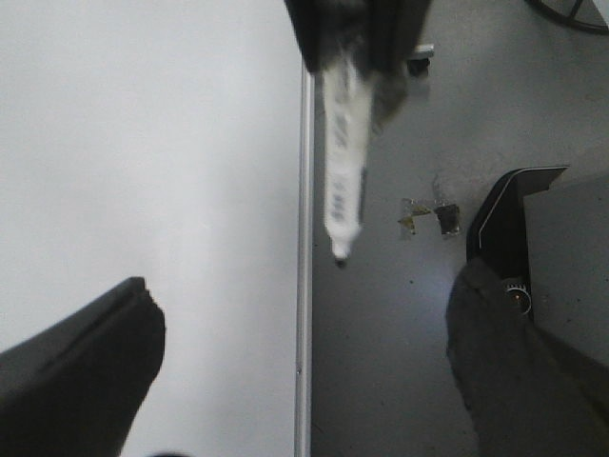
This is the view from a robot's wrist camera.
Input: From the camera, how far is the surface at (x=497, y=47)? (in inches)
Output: 47.8
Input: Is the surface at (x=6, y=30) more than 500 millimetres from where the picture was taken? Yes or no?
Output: no
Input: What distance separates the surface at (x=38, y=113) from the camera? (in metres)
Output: 0.290
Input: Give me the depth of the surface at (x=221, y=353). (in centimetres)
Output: 35.4
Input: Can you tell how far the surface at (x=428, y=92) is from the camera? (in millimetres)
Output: 1220
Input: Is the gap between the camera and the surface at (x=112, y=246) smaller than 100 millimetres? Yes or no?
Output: no
